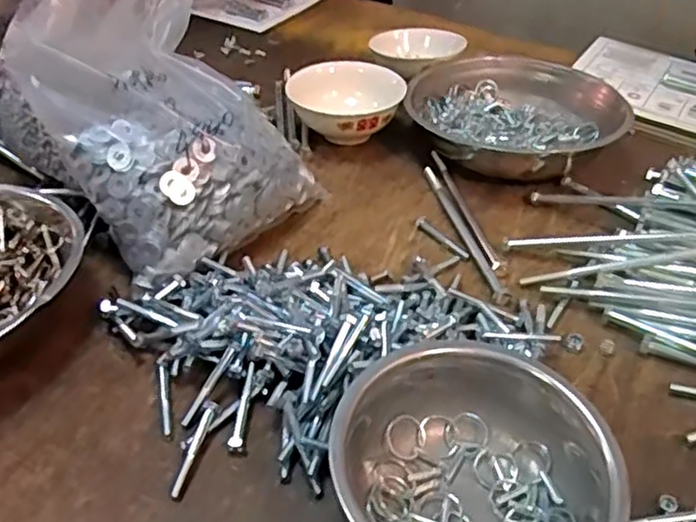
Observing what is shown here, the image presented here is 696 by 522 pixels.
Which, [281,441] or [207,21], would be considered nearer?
[281,441]

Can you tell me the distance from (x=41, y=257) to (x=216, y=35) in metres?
0.607

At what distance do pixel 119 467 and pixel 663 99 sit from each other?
2.768 ft

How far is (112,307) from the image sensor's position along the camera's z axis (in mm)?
560

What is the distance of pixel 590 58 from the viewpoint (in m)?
1.032

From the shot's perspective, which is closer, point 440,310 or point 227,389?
point 227,389

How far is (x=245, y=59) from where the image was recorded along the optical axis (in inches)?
40.98

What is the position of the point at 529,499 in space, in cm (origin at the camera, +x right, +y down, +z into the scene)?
(12.1, 15.9, 44.3)

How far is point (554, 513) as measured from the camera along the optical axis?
42.9 centimetres

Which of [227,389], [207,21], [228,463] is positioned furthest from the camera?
[207,21]

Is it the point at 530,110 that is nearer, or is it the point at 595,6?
the point at 530,110

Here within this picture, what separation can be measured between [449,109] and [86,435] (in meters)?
0.583

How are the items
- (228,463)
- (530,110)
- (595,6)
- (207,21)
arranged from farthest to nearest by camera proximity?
(595,6)
(207,21)
(530,110)
(228,463)

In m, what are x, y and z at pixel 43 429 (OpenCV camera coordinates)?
(-0.219, 0.121, 0.497)

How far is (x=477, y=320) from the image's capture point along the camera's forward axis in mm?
578

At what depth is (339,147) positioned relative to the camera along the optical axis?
2.738ft

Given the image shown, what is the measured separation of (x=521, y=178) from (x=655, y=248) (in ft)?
0.590

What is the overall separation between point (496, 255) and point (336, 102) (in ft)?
1.021

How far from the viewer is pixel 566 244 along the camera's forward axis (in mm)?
670

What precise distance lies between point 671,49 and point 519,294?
65.90 inches

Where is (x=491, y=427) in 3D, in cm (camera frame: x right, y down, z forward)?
(10.3, 12.0, 48.0)

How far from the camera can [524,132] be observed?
34.01 inches

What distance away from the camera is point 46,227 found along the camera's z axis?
1.989 ft
